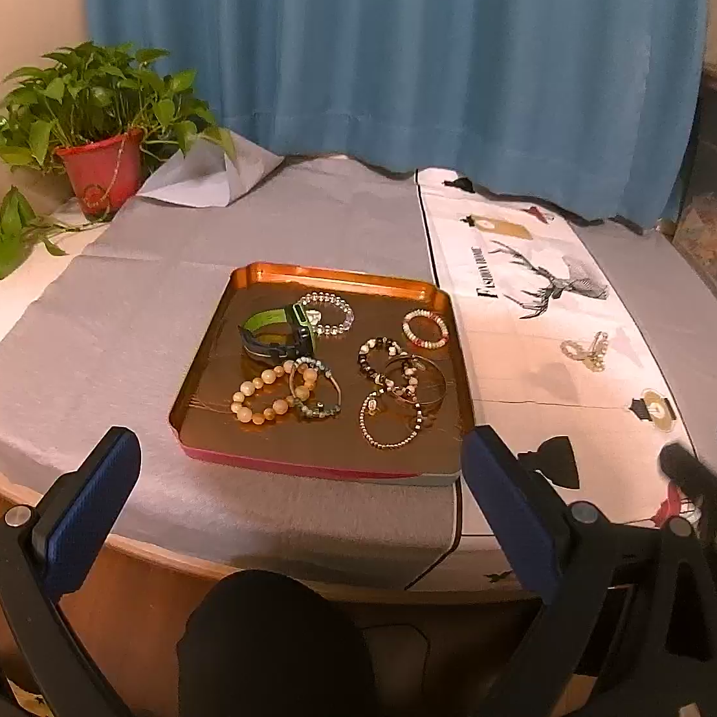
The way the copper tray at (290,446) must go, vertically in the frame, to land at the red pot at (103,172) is up.
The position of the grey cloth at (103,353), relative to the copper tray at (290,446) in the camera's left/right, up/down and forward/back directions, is 19.9 centimetres to the left, 6.6 centimetres up and 7.1 centimetres forward.
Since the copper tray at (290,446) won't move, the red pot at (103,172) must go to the right in the image to meet it.
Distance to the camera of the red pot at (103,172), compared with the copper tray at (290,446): farther.
